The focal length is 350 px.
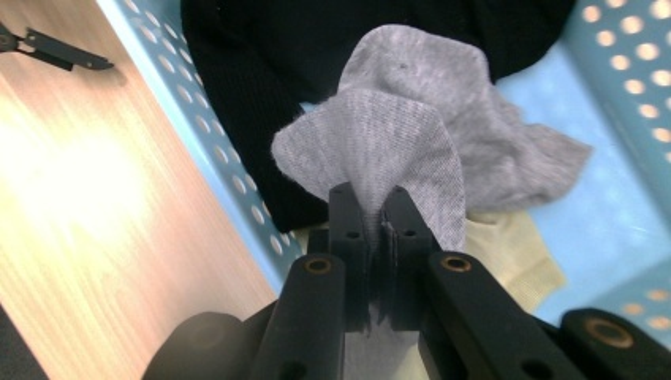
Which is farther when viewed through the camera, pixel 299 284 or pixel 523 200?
pixel 523 200

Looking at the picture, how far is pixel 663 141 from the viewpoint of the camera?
18.5cm

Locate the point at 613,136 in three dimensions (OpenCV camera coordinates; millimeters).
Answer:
(166, -31, 203)

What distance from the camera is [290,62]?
0.202m

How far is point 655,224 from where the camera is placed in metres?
0.206

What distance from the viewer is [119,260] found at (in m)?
0.223

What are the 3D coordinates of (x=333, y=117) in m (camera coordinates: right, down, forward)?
(-0.001, -0.027, 0.129)

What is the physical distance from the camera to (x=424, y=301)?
7.8cm

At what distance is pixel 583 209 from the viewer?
20.7 cm

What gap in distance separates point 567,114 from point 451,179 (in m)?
0.126

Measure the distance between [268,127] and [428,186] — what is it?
0.093 meters

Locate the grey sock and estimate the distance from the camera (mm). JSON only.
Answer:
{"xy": [396, 133], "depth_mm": 120}

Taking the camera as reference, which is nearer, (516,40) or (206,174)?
(206,174)

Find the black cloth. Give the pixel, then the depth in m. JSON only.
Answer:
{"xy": [317, 48], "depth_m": 0.200}

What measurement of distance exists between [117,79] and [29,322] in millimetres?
171

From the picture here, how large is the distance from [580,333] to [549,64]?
199 millimetres

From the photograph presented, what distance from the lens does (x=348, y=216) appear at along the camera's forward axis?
91mm

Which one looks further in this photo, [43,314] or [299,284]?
[43,314]

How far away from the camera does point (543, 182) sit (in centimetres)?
17.8

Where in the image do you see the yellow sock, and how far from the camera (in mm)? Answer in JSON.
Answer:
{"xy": [511, 258], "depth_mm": 203}
